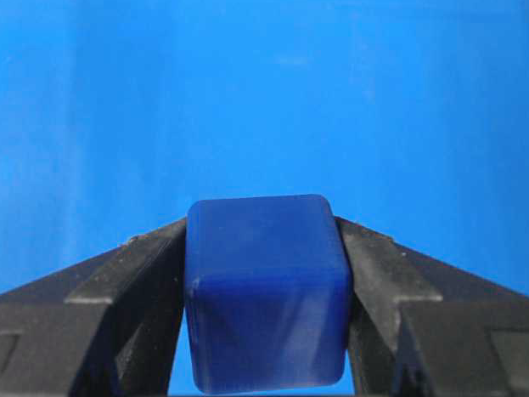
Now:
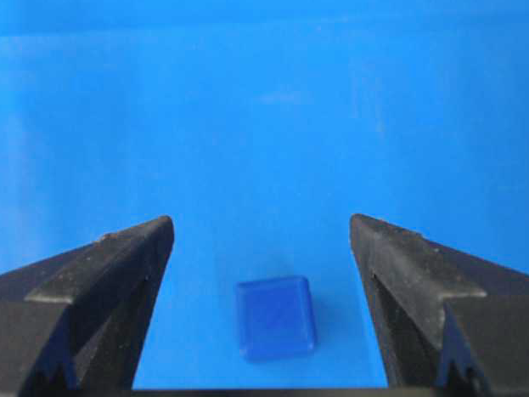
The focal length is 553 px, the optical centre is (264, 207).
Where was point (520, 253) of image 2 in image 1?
[466, 174]
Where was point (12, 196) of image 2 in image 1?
[47, 85]
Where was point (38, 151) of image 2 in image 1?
[71, 49]
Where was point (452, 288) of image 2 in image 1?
on the gripper
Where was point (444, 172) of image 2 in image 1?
[414, 103]
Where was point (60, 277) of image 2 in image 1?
on the gripper
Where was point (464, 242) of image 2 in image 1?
[423, 161]
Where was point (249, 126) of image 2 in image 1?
[255, 47]
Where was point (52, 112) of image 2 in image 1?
[84, 17]
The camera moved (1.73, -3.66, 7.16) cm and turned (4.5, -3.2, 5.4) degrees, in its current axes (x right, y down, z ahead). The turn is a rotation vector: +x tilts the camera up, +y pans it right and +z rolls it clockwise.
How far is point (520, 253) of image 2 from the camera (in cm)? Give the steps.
Same point in image 1: (466, 174)
Lens distortion: small
Corrected for the turn = (466, 174) rotated by (-4.5, 3.2, -5.4) degrees = (499, 196)
Parallax in y = 196 - 253 = -57 px
Pixels from centre = 196 - 207 = -11 px
Depth = (focal length * move down - pixels from centre * move ahead) / parallax = (553 * (-3.66) - (-11) * 7.16) / (-57) = (-2023.98 - (-78.76)) / (-57) = -1945.22 / (-57) = 34.1 cm
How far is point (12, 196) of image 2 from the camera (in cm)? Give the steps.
Same point in image 1: (47, 85)
Lens distortion: small
Corrected for the turn = (47, 85) rotated by (-4.5, 3.2, -5.4) degrees = (76, 151)
Parallax in x = 76 - 12 = 64 px
Pixels from centre = 76 - 264 = -188 px
Depth = (focal length * move right - pixels from centre * move ahead) / parallax = (553 * 1.73 - (-188) * 7.16) / 64 = (956.69 - (-1346.08)) / 64 = 2302.77 / 64 = 36.0 cm
